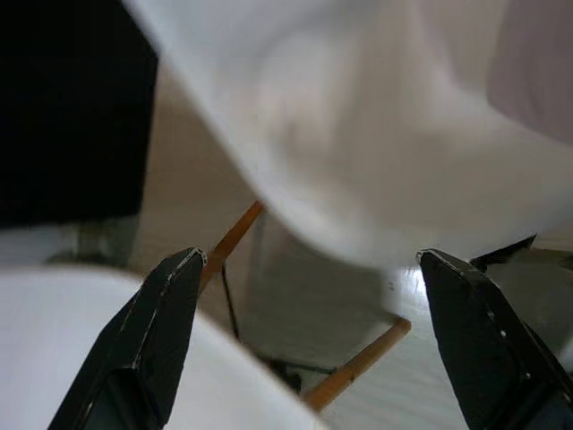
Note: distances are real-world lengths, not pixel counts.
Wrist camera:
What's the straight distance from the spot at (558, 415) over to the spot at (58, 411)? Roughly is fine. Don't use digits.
Nine centimetres.
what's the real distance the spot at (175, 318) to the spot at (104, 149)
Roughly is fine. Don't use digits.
Eighty-nine centimetres.
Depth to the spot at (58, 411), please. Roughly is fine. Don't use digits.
Six centimetres.
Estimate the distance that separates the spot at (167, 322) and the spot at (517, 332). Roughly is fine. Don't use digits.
Seven centimetres.
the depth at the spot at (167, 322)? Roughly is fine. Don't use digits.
Eight centimetres.
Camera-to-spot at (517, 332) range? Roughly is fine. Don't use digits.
Seven centimetres.
